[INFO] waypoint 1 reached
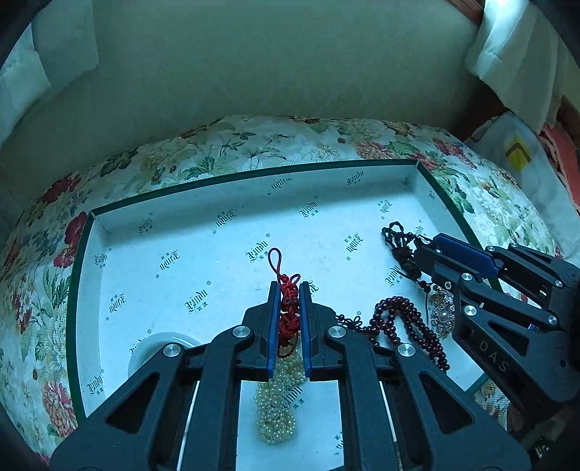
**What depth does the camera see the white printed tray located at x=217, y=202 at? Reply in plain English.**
About 7.1 in from the camera.

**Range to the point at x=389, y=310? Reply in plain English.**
That's 5.4 in.

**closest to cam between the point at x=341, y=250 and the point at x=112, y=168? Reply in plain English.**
It's the point at x=341, y=250.

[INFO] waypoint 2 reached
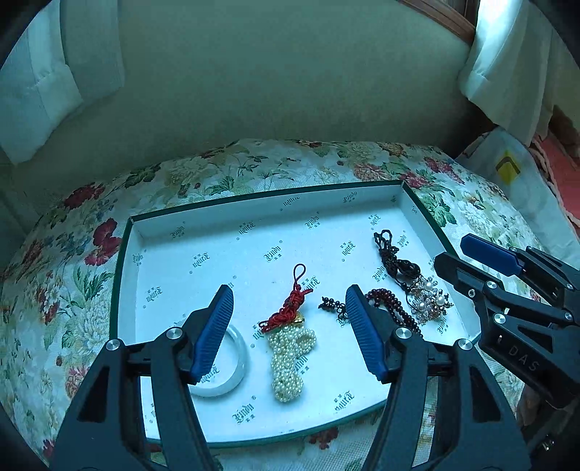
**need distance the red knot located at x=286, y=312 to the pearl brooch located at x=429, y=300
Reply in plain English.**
Straight line: 5.4 in.

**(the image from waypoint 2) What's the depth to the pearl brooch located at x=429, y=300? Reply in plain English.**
It's about 7.0 in away.

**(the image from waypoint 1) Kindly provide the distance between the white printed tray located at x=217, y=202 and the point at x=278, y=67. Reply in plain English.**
Roughly 11.3 in.

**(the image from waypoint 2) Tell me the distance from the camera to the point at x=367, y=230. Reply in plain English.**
The point at x=367, y=230 sits about 9.6 in away.

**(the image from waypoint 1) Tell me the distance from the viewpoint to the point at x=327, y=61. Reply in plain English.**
Somewhere near 12.3 in.

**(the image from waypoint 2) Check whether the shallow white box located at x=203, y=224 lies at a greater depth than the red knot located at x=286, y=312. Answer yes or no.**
yes

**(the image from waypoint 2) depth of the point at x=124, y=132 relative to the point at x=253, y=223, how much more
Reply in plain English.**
Looks like 2.4 in.

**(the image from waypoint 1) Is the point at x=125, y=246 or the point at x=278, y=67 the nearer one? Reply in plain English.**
The point at x=125, y=246, by the look of it.

